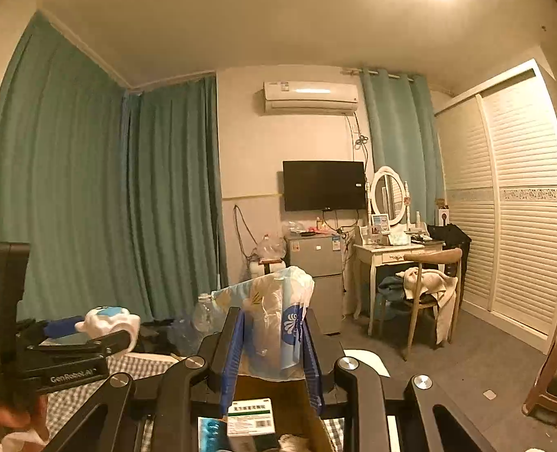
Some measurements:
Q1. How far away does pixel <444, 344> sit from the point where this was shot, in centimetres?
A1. 136.4 centimetres

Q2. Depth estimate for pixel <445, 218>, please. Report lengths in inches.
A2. 82.9 inches

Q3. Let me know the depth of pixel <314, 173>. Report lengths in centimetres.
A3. 207.7 centimetres

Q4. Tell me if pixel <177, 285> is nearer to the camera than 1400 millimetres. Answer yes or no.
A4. No

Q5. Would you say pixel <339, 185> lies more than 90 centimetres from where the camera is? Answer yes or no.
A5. Yes

